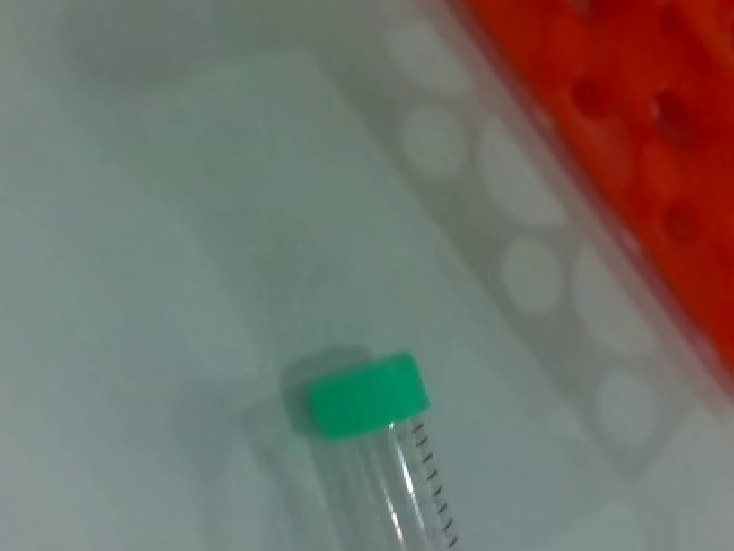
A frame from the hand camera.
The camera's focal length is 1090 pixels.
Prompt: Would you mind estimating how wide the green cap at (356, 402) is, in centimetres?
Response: 1.2

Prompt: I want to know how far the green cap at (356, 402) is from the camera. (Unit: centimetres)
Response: 19.7

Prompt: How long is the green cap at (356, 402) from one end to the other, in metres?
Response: 0.022

